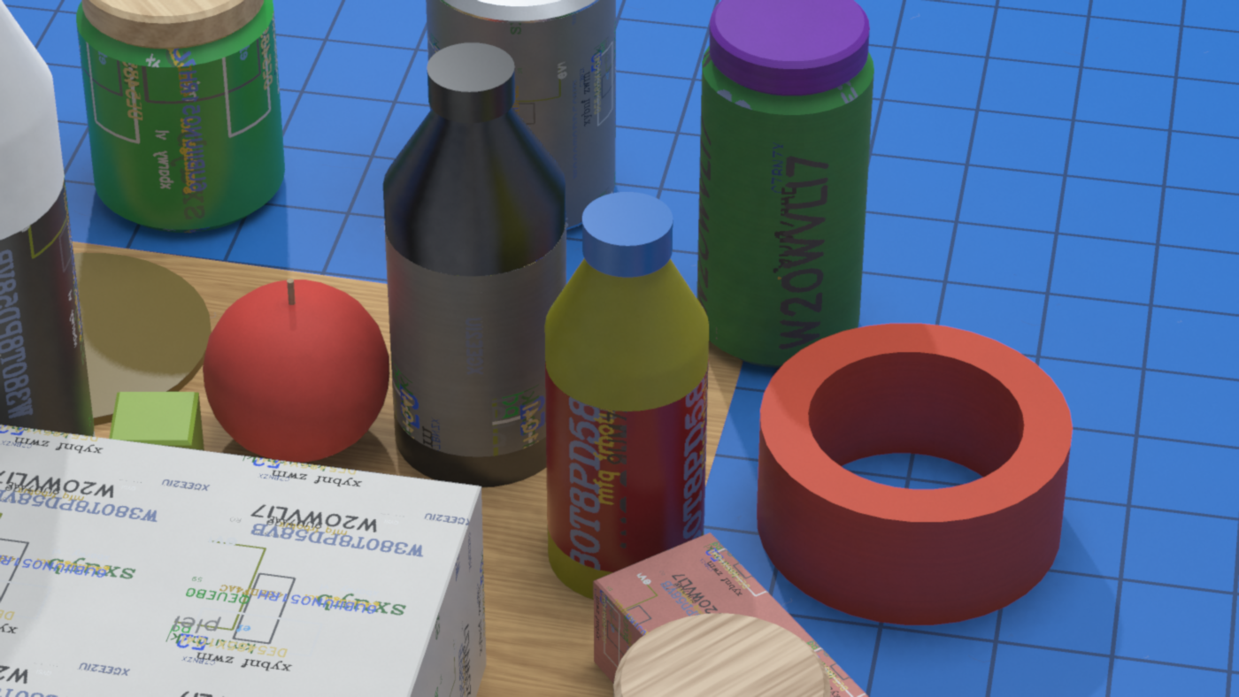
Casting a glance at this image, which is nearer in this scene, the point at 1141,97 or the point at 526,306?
the point at 526,306

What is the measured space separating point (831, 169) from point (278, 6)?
1.153 ft

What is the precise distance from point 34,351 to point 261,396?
0.326 ft

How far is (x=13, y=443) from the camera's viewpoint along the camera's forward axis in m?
1.161

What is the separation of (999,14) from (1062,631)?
0.391 meters

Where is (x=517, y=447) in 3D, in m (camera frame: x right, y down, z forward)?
(-0.037, 0.036, 1.262)

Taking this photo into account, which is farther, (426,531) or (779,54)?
(779,54)

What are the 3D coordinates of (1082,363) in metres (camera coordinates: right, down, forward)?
(0.177, 0.006, 1.327)

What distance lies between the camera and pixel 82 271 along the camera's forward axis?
4.475 feet

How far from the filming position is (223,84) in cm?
134.7

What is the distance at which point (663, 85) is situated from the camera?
1474mm

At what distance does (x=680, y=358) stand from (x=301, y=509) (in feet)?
0.445

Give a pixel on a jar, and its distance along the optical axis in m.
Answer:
[783,174], 1.261 m

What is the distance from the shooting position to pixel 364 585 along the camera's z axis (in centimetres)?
110.7

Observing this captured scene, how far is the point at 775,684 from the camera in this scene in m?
1.004

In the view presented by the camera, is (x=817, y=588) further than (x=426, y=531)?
Yes

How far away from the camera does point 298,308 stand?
1.250 metres

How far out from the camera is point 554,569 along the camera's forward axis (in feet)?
4.043
